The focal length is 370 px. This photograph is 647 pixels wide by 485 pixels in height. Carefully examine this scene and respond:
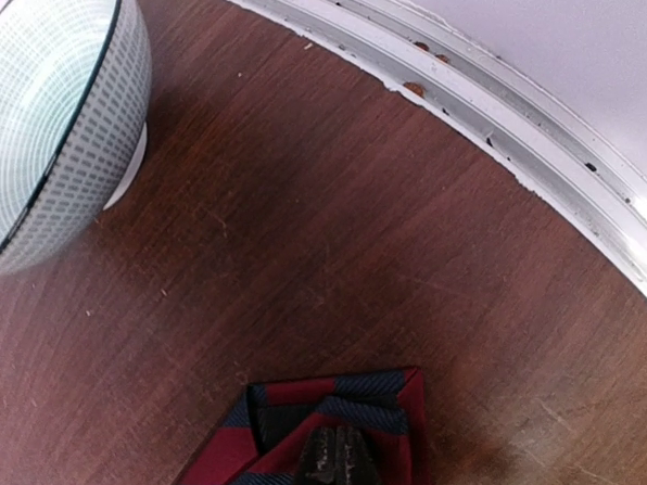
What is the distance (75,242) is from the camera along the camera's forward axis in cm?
12.8

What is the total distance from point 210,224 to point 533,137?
0.385ft

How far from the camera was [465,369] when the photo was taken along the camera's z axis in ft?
0.305

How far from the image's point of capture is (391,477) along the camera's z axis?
87 millimetres

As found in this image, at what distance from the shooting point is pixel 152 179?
124 millimetres

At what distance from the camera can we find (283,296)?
0.351ft

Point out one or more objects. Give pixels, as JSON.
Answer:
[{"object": "tie", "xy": [304, 406]}]

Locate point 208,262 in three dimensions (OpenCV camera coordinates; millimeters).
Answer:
(-36, 6, 114)

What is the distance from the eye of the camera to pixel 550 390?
8.6 centimetres

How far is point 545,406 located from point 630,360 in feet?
0.105

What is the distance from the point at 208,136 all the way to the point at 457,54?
0.124 m

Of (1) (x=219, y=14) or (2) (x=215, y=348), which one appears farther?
(1) (x=219, y=14)

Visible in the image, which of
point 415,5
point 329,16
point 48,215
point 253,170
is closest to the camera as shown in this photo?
point 48,215

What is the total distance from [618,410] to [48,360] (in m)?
0.216

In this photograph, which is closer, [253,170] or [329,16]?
[253,170]

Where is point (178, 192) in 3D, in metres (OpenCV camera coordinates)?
(-0.050, -0.017, 0.120)

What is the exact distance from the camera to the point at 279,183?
0.112 m

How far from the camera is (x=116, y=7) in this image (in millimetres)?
65
